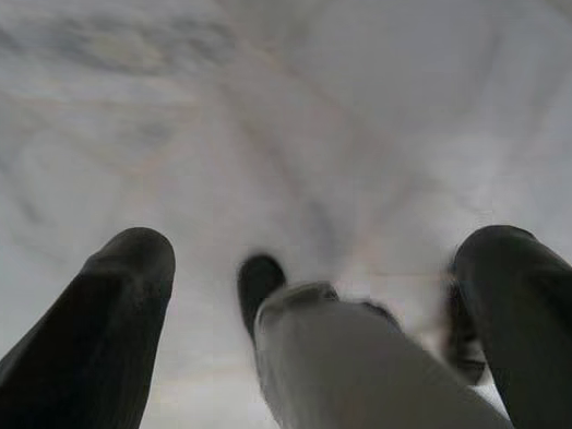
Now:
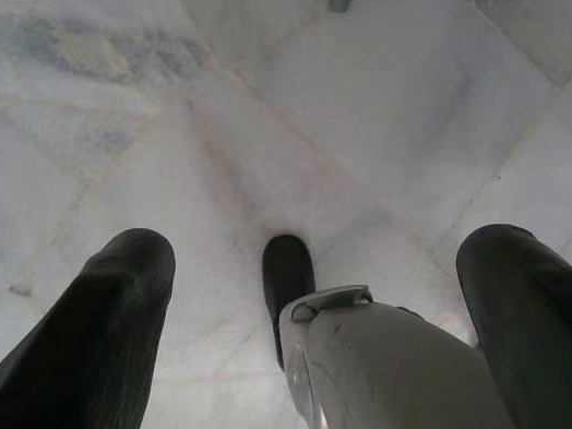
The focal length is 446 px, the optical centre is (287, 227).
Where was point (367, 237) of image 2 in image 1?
[414, 203]
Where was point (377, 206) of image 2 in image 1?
[421, 171]
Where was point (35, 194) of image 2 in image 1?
[80, 194]
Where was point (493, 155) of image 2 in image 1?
[531, 109]
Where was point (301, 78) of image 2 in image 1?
[334, 51]
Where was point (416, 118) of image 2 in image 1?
[451, 80]
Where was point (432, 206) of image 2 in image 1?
[476, 166]
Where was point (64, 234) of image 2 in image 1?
[113, 231]
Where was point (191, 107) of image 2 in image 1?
[227, 91]
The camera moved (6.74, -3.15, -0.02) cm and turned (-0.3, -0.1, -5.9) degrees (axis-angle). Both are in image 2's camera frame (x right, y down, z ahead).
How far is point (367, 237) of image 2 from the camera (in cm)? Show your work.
Match in image 1: (414, 203)
Lens distortion: small
Corrected for the turn = (414, 203) rotated by (0.3, 0.1, 5.9) degrees = (417, 214)
Disparity in x = 417 - 367 = 50 px
Pixels from centre = 417 - 287 = 130 px
Depth = (focal length * move right - pixels from centre * move ahead) / disparity = (446 * 6.74 - 130 * (-0.02)) / 50 = (3006.04 - (-2.6)) / 50 = 3008.64 / 50 = 60.2 cm
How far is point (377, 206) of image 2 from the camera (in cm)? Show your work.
Match in image 1: (421, 171)
Lens distortion: small
Corrected for the turn = (421, 171) rotated by (0.3, 0.1, 5.9) degrees = (427, 183)
Disparity in x = 427 - 377 = 50 px
Pixels from centre = 427 - 287 = 140 px
Depth = (focal length * move right - pixels from centre * move ahead) / disparity = (446 * 6.74 - 140 * (-0.02)) / 50 = (3006.04 - (-2.8)) / 50 = 3008.84 / 50 = 60.2 cm
